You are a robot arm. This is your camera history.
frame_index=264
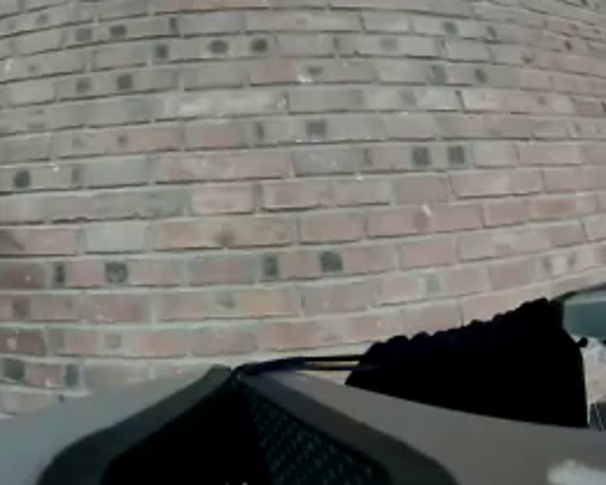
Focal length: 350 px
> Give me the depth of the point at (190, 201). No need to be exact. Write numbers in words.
Twenty-two inches
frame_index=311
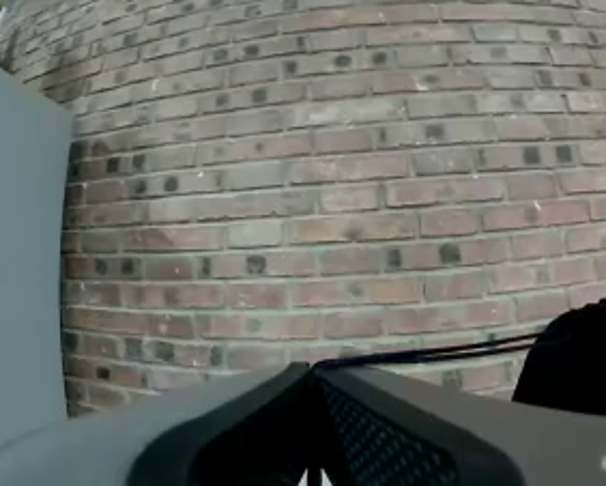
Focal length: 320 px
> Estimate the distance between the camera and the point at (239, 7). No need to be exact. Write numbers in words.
Twenty-five inches
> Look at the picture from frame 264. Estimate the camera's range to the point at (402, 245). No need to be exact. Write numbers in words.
Twenty-five inches
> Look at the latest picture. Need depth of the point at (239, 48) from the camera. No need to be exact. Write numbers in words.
Twenty-five inches
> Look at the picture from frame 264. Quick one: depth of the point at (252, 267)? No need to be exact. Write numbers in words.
Twenty-two inches
